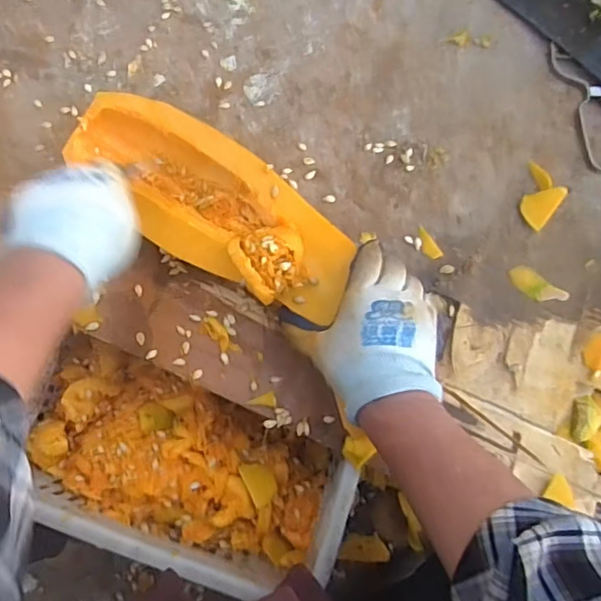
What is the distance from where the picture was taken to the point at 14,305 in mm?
308

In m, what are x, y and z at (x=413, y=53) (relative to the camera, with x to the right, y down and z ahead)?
(0.128, -0.282, 0.614)

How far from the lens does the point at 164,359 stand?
52.2 cm

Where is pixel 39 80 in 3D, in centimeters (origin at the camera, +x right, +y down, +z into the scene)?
(-29.0, -24.5, 57.9)

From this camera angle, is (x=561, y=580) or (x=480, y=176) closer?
(x=561, y=580)

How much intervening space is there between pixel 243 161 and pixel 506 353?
12.36 inches

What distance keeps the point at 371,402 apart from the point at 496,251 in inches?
9.45

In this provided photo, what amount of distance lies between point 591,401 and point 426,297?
21.9 centimetres

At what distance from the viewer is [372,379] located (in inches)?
17.18

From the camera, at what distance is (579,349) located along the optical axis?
0.56 m

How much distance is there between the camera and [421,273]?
1.841ft

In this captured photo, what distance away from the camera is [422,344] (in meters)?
0.46

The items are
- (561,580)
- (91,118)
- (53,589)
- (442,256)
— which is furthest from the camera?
(53,589)

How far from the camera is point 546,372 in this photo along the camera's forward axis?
55.0 centimetres

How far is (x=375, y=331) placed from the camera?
443 millimetres

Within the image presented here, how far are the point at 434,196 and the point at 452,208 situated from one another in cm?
2.3

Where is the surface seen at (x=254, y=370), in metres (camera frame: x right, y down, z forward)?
(-0.045, 0.065, 0.526)

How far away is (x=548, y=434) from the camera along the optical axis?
0.54 meters

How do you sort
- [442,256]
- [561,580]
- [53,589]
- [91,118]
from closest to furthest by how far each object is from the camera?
[561,580]
[91,118]
[442,256]
[53,589]

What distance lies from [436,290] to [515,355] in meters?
0.10

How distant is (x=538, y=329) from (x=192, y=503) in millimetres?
388

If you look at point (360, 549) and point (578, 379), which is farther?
point (360, 549)

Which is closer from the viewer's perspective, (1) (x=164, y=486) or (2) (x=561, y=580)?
(2) (x=561, y=580)
